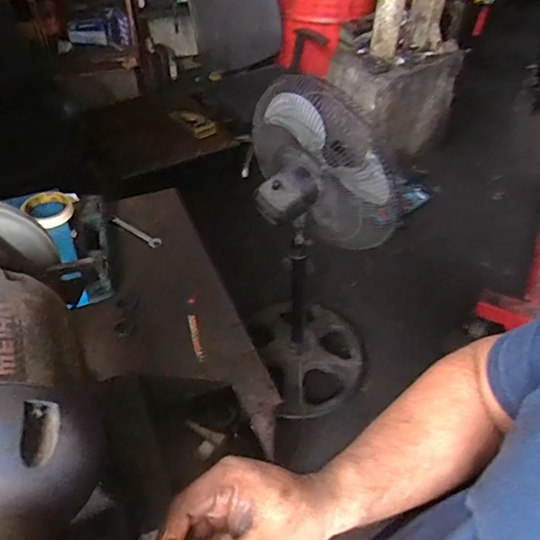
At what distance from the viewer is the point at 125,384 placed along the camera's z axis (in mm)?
462

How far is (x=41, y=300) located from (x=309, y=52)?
2.554 m

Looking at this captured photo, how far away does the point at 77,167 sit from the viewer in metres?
2.544

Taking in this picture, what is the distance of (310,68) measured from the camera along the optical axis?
2707 millimetres

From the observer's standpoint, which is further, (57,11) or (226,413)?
(57,11)

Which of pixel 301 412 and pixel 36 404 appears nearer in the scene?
pixel 36 404

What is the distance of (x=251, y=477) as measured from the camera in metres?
0.335

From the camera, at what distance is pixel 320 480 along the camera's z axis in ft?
1.192

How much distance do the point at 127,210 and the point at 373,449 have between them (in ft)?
2.975

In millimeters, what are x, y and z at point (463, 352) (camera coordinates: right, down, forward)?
(184, 78, 454)

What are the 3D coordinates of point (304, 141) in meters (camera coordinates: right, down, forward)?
(0.085, -0.313, 1.162)

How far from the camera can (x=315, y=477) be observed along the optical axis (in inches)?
14.36

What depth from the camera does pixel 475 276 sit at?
2.186m

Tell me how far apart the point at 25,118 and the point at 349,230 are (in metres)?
1.857

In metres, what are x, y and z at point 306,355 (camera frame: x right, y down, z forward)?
(0.133, 0.308, 1.731)

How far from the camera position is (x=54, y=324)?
1.042 feet

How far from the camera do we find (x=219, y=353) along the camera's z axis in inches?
32.80

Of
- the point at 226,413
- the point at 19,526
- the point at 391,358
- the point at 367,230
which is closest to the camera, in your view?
the point at 19,526

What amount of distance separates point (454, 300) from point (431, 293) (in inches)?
4.26

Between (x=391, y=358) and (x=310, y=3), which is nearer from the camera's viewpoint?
(x=391, y=358)

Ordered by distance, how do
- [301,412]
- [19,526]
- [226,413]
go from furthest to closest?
[301,412] → [226,413] → [19,526]

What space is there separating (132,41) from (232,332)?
91.36 inches

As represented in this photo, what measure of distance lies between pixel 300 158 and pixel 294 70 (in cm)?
180.1
